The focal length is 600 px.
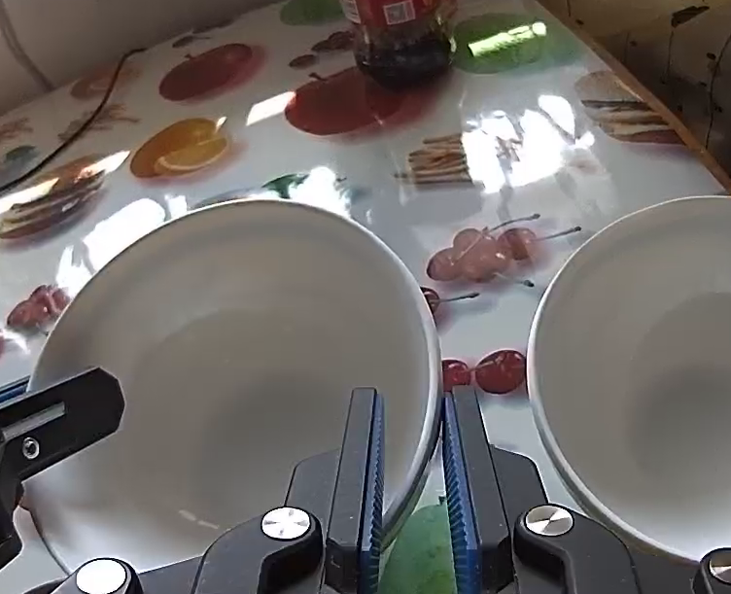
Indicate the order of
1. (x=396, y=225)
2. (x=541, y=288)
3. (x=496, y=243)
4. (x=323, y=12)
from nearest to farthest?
1. (x=541, y=288)
2. (x=496, y=243)
3. (x=396, y=225)
4. (x=323, y=12)

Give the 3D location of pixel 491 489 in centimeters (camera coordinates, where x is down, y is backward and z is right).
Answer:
(3.1, -9.0, 2.0)

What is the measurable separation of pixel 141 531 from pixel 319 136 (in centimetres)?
25.0

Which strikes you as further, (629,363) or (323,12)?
(323,12)

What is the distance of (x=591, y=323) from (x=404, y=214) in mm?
134

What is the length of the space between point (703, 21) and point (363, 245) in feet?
1.283

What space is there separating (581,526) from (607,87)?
0.943 ft

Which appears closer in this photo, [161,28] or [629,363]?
[629,363]

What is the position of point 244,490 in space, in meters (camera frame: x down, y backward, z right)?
(0.055, -0.162, -0.035)

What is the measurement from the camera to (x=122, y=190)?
0.358m

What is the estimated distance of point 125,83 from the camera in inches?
18.76

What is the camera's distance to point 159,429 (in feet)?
0.552

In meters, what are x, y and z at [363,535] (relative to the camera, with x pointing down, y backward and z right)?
(0.035, -0.083, -0.001)

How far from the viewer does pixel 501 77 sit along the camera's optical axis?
33.4 cm

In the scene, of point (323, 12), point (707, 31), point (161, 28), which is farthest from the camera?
point (161, 28)

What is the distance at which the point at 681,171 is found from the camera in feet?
0.810

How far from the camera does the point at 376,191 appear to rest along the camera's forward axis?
11.50 inches

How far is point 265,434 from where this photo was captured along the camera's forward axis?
16.8 cm

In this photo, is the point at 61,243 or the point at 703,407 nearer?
the point at 703,407

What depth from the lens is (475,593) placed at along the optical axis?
0.073 metres

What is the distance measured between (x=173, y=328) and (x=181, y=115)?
0.283 meters

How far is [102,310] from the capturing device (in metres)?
0.161

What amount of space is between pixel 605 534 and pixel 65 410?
4.81 inches
